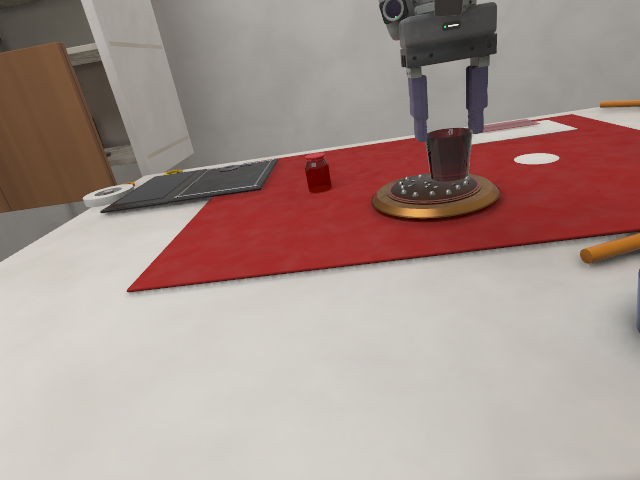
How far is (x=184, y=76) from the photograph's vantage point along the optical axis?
2.478 metres

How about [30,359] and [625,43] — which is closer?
[30,359]

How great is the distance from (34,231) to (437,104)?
8.775 ft

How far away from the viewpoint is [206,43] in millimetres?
2395

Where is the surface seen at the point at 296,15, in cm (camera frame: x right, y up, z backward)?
(-13.6, 130.4, -231.4)

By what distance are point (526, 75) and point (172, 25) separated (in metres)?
2.134

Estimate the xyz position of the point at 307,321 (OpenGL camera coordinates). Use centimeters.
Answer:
(-1.6, -10.2, -49.7)

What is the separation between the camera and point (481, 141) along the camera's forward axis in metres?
1.151

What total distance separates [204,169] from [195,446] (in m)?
1.168

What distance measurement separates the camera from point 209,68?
2.452 m

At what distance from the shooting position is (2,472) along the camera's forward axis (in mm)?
360

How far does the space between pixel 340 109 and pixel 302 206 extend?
1807 millimetres

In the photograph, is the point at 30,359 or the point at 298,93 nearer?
the point at 30,359

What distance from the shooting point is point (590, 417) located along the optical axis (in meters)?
0.318

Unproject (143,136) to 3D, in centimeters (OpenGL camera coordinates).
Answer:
(-71.1, 41.7, -160.6)

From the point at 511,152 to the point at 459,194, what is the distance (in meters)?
0.400

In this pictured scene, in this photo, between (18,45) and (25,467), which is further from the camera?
(18,45)

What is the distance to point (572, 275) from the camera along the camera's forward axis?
0.497m

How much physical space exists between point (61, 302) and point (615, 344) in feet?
2.491

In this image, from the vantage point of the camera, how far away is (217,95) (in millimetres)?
2516

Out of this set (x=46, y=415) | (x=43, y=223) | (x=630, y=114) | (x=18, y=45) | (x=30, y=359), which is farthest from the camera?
(x=43, y=223)

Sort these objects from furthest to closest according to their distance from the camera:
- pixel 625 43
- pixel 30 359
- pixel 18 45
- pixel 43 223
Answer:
pixel 43 223 → pixel 625 43 → pixel 18 45 → pixel 30 359

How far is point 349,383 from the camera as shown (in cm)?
39.2
